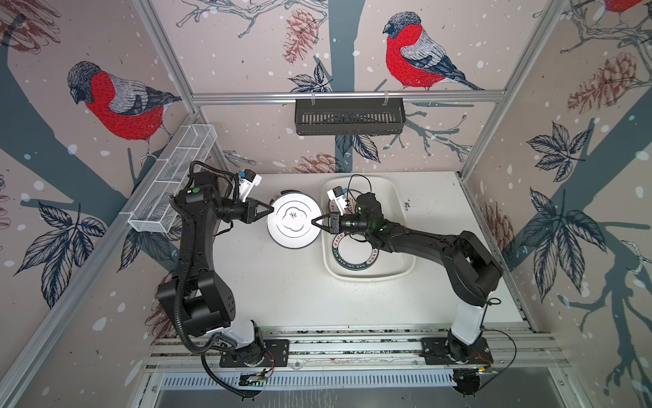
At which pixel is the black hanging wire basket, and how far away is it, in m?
(312, 118), 0.955 m
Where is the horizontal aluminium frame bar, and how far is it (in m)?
(199, 98), 0.941 m
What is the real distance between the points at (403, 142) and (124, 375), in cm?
125.7
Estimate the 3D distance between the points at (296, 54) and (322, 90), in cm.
15.4
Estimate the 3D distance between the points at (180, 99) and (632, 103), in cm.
128.2
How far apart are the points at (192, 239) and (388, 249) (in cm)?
47.2
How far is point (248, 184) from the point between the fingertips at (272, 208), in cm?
11.4
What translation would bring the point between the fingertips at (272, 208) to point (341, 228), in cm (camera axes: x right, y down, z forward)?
21.6, 5.9, -1.3
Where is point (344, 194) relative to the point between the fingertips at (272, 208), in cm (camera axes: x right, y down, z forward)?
22.4, -4.6, 0.7
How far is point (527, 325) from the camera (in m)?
0.819
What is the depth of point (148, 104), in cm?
77.1
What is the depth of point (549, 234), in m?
0.761
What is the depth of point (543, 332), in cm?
81.0
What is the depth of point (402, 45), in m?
0.841
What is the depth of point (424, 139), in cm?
113.3
